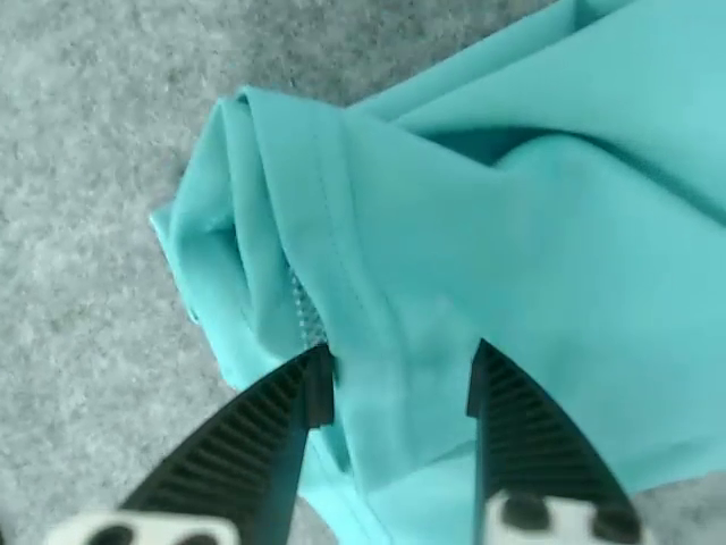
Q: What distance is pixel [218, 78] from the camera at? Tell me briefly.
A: Roughly 13.5 centimeters.
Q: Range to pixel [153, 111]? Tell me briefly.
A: Estimated at 13.6 centimeters.
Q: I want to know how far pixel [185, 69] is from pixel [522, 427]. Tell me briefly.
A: Straight line: 11.6 centimeters.
